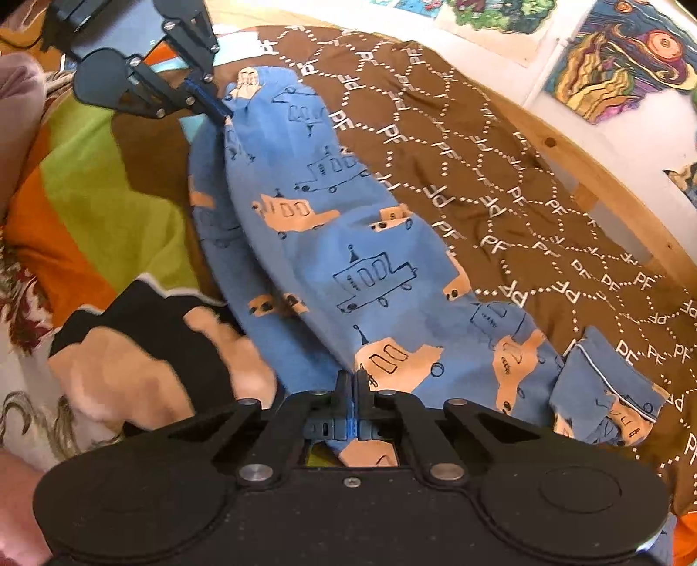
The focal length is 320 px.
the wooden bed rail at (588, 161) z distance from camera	17 inches
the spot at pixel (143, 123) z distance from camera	10 inches
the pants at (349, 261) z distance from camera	11 inches
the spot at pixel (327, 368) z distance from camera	8 inches
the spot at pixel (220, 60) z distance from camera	12 inches
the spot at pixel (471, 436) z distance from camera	3 inches
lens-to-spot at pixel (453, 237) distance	14 inches
